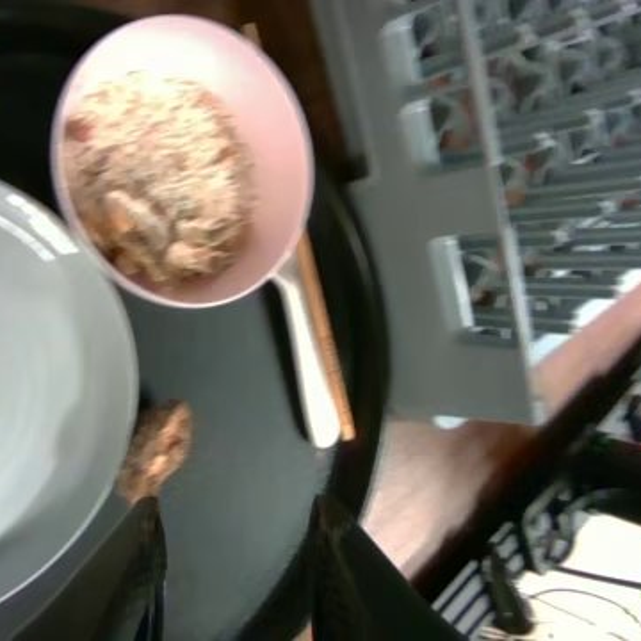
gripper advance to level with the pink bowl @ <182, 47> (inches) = 8.2
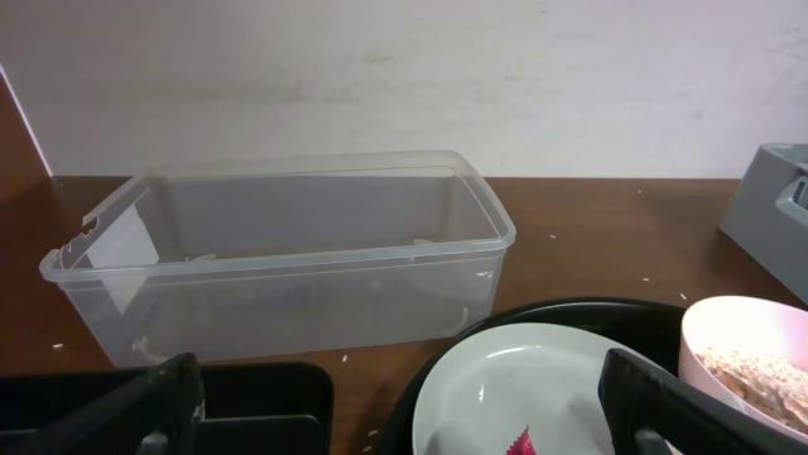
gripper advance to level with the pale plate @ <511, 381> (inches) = 5.6
